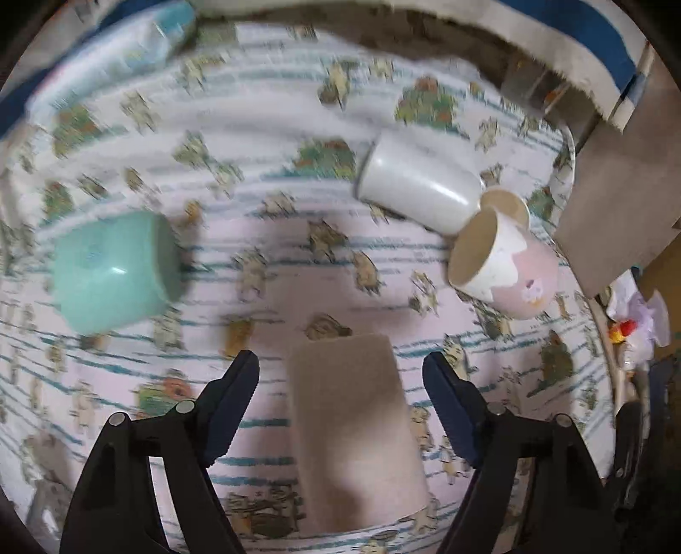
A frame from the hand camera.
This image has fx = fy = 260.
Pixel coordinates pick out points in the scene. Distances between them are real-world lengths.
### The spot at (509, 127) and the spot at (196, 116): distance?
Approx. 36.6 cm.

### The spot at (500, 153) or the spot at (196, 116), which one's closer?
The spot at (196, 116).

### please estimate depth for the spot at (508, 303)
Approx. 19.6 cm.

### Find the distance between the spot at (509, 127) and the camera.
Approx. 24.2 cm.

